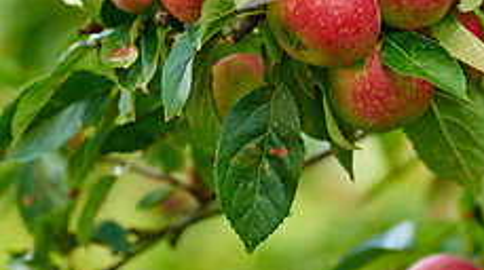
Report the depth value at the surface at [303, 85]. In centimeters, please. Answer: Somewhere near 91.2 centimeters.
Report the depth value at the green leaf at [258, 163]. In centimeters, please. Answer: Somewhere near 87.0 centimeters.
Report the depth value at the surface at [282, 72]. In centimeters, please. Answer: Somewhere near 89.9 centimeters.
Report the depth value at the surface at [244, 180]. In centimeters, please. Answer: Somewhere near 86.8 centimeters.
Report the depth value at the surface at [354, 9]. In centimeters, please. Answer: Somewhere near 84.7 centimeters.
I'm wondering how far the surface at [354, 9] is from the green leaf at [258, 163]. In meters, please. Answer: Approximately 0.092 meters.
